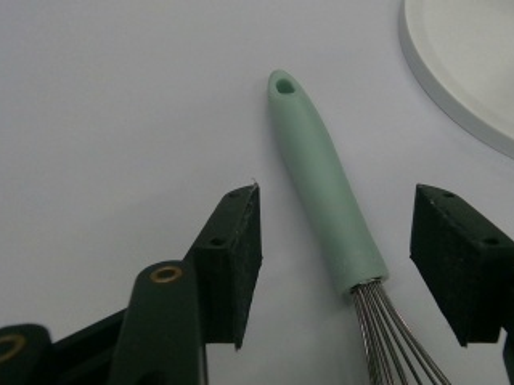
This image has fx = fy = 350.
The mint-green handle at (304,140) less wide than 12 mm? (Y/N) N.
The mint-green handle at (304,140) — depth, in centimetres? 16.1
